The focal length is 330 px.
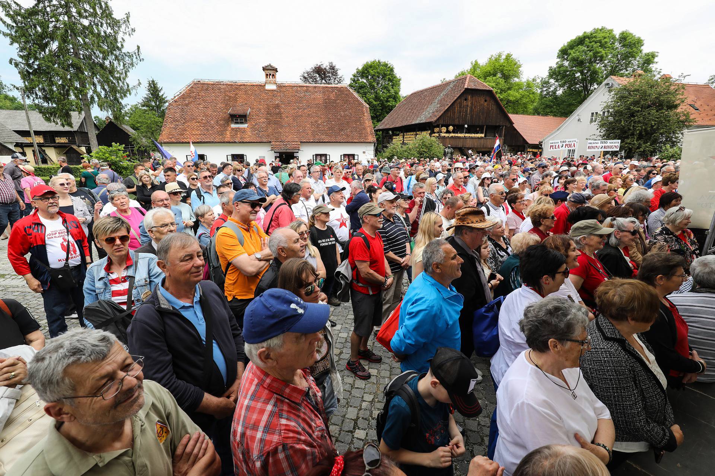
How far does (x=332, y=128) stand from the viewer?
98.7 ft

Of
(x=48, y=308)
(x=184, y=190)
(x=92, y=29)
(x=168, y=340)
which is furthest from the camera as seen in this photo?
(x=92, y=29)

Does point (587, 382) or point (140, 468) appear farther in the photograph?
point (587, 382)

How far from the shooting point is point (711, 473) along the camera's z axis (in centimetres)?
281

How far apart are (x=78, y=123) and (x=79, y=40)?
36012mm

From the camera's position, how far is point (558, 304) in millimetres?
2127

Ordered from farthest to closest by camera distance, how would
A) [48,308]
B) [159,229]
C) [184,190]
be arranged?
[184,190] > [48,308] > [159,229]

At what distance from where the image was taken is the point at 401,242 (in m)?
4.96

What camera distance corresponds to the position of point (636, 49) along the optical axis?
4206 cm

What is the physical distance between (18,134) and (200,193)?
58.0 meters

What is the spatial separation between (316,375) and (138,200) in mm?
6930

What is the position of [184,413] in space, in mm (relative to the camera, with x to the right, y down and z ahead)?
(-961, 978, 1835)

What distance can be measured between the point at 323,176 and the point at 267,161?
15325 millimetres

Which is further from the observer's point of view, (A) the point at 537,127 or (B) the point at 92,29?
(A) the point at 537,127

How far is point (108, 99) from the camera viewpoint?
2520 cm

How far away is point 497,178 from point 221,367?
11.6 meters

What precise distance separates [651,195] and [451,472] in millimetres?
8133

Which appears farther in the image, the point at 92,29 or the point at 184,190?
the point at 92,29

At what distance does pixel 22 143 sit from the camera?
43.4 metres

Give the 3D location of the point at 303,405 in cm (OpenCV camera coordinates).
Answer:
(-27, 85, 167)

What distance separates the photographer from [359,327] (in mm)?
4227

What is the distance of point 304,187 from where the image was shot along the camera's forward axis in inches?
257

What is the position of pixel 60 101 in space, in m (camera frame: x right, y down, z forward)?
(-21.12, -9.73, 23.44)
